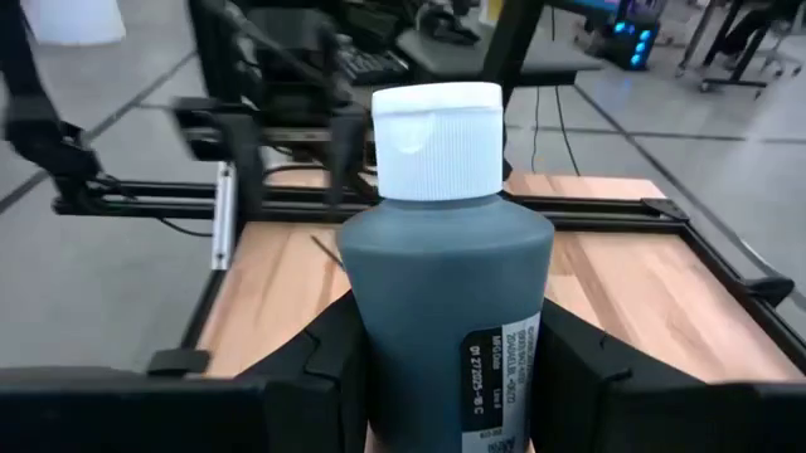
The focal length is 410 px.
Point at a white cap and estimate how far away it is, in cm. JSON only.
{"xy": [437, 121], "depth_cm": 7.3}
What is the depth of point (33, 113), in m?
0.532
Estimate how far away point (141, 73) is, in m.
3.242
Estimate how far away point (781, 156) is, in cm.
307.0
